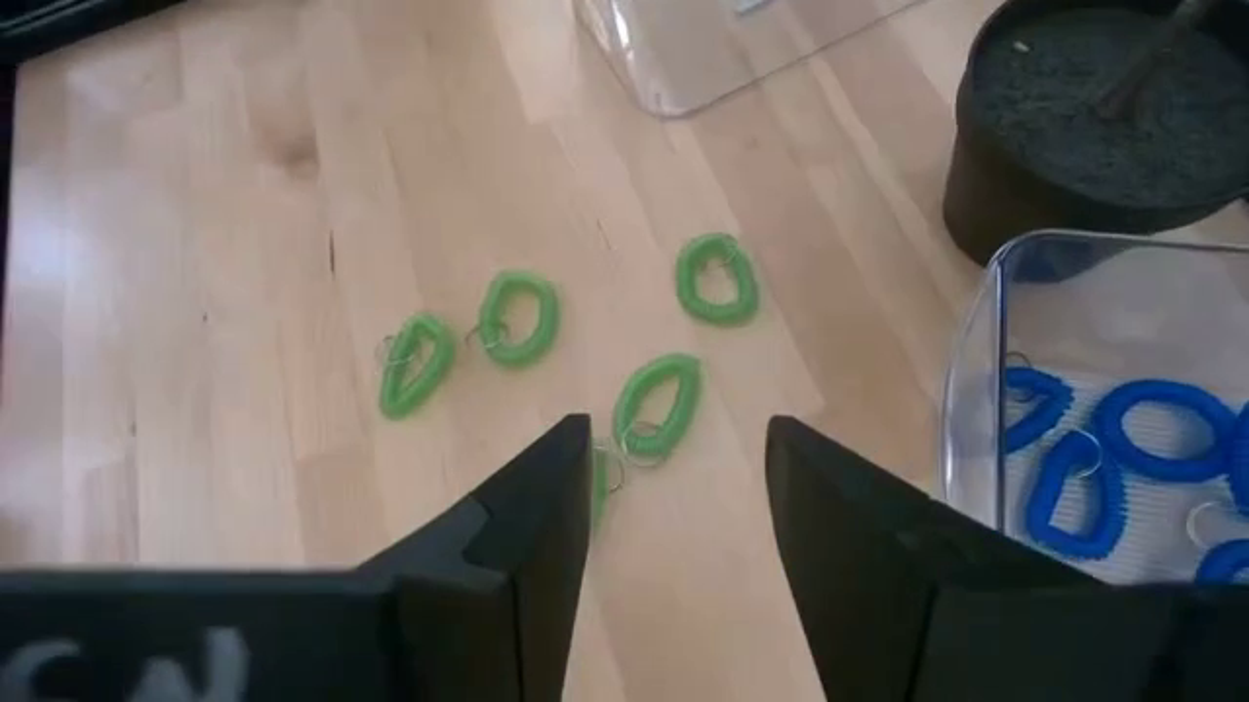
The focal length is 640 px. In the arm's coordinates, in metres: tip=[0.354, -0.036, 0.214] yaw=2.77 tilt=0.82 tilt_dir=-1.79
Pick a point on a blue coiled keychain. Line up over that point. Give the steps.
Blue coiled keychain: at (1195, 468)
Where the gripper would land: (718, 587)
Gap right in the picture ≈ 0.212 m
Gap up in the picture ≈ 0.045 m
Picture right, in the arm's axes = (cos(yaw), sin(yaw)) = (cos(2.77), sin(2.77)) = (-0.932, 0.363)
Picture up, in the arm's axes = (-sin(yaw), cos(yaw)) = (-0.363, -0.932)
Move = gap right × picture right + gap up × picture up = 0.212 × (-0.932, 0.363) + 0.045 × (-0.363, -0.932) = (-0.214, 0.035) m
Goal = tip + move = (0.354, -0.036) + (-0.214, 0.035) = (0.140, -0.001) m
Distance to move = √((-0.214)² + 0.035²) = 0.217 m
Already lined up (within 0.02 m)? 0.217 ≥ 0.02, so no
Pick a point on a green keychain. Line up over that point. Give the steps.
Green keychain: at (709, 246)
Where the gripper would land: (718, 587)
Gap right in the picture ≈ 0.006 m
Gap up in the picture ≈ 0.184 m
Picture right, in the arm's axes = (cos(yaw), sin(yaw)) = (cos(2.77), sin(2.77)) = (-0.932, 0.363)
Picture up, in the arm's axes = (-sin(yaw), cos(yaw)) = (-0.363, -0.932)
Move = gap right × picture right + gap up × picture up = 0.006 × (-0.932, 0.363) + 0.184 × (-0.363, -0.932) = (-0.072, -0.169) m
Goal = tip + move = (0.354, -0.036) + (-0.072, -0.169) = (0.282, -0.205) m
Distance to move = √((-0.072)² + (-0.169)²) = 0.184 m
Already lined up (within 0.02 m)? 0.184 ≥ 0.02, so no
